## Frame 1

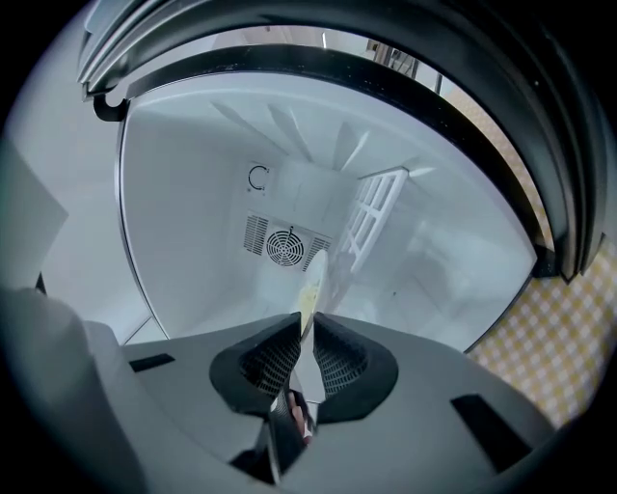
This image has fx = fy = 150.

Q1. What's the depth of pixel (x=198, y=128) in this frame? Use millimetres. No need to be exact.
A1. Roughly 117 mm.

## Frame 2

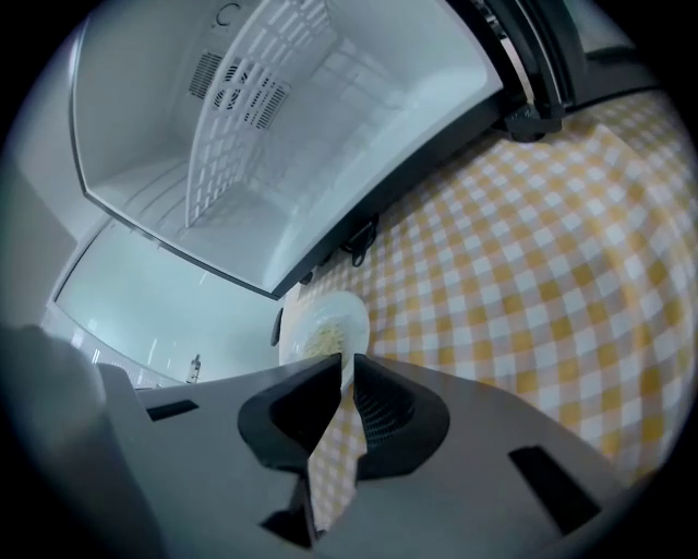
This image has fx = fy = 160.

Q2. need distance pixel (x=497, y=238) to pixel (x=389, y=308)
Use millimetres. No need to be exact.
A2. Roughly 97 mm.

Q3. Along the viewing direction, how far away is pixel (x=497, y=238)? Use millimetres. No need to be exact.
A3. Roughly 84 mm.

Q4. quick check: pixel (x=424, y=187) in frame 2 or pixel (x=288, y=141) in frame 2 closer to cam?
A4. Pixel (x=424, y=187) in frame 2.

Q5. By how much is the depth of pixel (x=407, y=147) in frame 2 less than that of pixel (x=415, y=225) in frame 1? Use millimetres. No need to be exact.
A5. 136 mm.

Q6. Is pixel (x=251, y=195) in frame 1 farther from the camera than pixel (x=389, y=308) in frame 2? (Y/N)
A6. Y.

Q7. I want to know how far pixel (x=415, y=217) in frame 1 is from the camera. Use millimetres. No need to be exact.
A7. Roughly 238 mm.

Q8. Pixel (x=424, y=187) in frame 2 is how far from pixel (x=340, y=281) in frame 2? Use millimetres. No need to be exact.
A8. Roughly 152 mm.

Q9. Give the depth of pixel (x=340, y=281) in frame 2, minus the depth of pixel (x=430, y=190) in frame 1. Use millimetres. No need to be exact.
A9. 134 mm.

